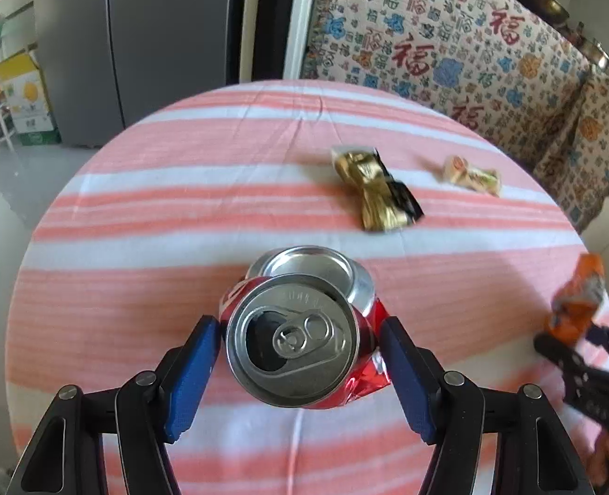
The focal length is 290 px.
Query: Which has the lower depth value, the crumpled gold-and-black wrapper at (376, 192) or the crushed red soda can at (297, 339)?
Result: crushed red soda can
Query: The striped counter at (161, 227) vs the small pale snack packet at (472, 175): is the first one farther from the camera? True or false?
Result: False.
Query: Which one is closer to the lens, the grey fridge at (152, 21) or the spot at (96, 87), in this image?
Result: grey fridge at (152, 21)
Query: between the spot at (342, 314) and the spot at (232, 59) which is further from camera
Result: spot at (232, 59)
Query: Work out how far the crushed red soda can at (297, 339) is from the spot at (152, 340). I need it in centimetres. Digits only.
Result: 9.5
